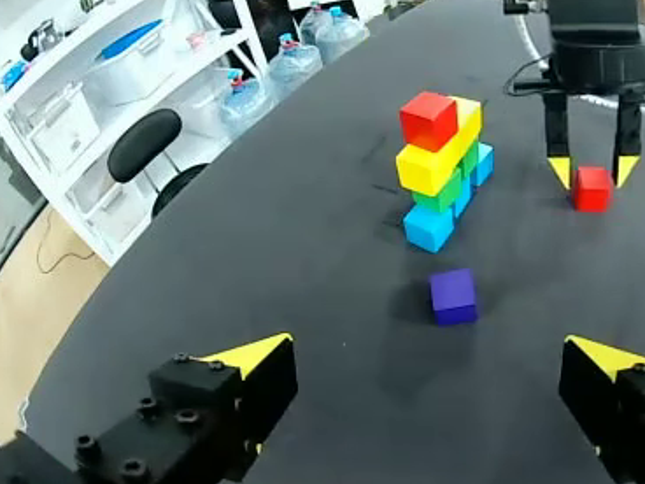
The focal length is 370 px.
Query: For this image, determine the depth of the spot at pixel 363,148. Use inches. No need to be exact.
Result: 16 in
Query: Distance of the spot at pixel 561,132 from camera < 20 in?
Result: yes
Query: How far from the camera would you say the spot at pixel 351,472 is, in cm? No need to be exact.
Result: 22 cm
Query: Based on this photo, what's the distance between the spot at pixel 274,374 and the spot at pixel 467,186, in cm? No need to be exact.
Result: 26 cm
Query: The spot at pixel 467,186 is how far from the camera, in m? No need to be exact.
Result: 0.31 m
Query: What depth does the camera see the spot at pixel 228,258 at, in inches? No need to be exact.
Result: 15 in
